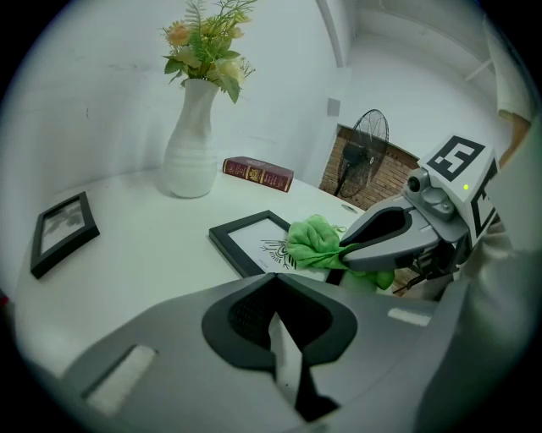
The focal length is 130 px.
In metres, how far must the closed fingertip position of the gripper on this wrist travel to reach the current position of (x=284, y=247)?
0.056

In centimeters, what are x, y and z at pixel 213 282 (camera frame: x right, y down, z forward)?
(-5.5, 6.4, 10.5)

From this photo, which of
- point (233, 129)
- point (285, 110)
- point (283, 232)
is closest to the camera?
point (283, 232)

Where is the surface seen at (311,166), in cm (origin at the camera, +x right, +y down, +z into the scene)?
(51.7, -65.3, 162.3)

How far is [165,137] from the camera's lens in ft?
0.889

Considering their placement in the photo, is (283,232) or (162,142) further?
(162,142)

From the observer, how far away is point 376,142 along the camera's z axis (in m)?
1.224

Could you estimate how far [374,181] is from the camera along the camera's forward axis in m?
1.407

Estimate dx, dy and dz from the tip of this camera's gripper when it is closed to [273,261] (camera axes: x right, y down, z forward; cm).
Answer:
(-0.8, 0.0, 2.9)

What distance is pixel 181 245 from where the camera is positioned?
0.417ft

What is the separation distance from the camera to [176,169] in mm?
170

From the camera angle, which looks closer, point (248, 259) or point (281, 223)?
point (248, 259)

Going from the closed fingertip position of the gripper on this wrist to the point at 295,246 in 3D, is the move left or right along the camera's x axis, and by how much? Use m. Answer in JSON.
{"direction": "right", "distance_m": 0.020}

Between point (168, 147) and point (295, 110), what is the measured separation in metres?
0.906

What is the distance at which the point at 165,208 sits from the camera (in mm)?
169

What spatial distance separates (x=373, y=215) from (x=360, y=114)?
1.824m

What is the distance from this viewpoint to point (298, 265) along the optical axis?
143 millimetres

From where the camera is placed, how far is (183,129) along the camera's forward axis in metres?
0.153

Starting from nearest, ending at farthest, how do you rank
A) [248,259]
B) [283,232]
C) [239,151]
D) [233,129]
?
[248,259], [283,232], [233,129], [239,151]

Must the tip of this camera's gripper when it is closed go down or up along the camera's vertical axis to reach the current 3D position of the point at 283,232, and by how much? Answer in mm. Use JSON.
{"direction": "up", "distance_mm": 27}

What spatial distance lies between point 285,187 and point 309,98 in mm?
989

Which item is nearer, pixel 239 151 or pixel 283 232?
pixel 283 232

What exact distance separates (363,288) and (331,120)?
1.844 m

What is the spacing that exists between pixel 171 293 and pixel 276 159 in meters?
0.910

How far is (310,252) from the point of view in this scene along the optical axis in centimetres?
14.3

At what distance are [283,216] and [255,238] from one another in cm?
10.4

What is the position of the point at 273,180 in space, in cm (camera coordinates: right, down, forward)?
(0.3, -10.0, 36.9)
